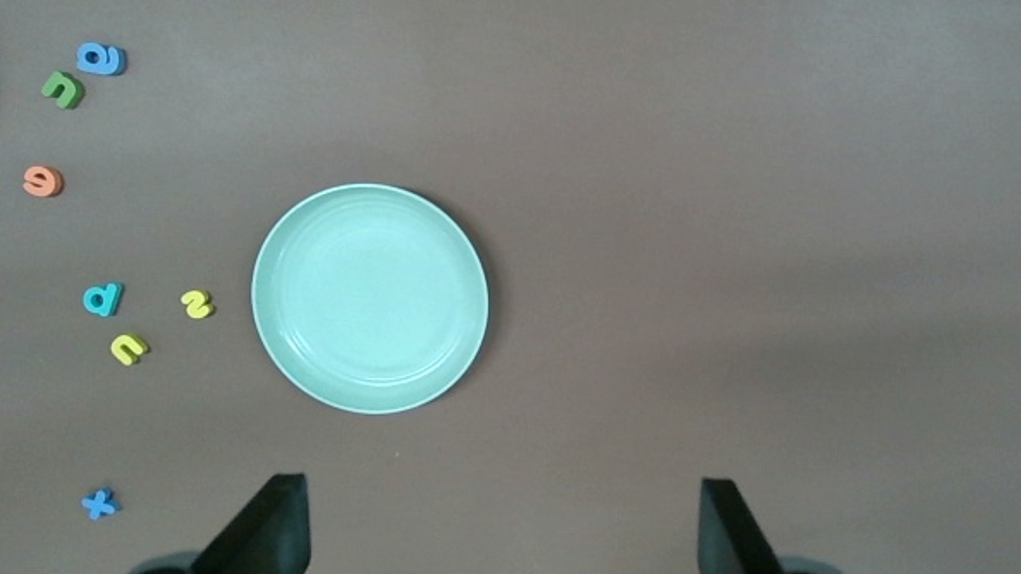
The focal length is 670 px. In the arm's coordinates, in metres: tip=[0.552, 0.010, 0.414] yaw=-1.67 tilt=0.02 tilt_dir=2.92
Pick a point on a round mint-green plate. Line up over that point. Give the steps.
Round mint-green plate: at (368, 279)
Where the gripper would land: (538, 254)
Offset right in the image: about -0.148 m
Offset up in the image: about -0.020 m
Image right, in the arm's axes = (cos(yaw), sin(yaw)) = (cos(-1.67), sin(-1.67)) = (-0.099, -0.995)
Image up, in the arm's axes = (-sin(yaw), cos(yaw)) = (0.995, -0.099)
Move = offset right * image right + offset up * image up = -0.148 * (-0.099, -0.995) + (-0.020) * (0.995, -0.099) = (-0.005, 0.149) m
New position = tip + move = (0.552, 0.010) + (-0.005, 0.149) = (0.547, 0.159) m
Length of the move = sqrt((-0.005)^2 + 0.149^2) = 0.149 m
Lined up before moving (within 0.02 m)? 0.149 >= 0.02, so no
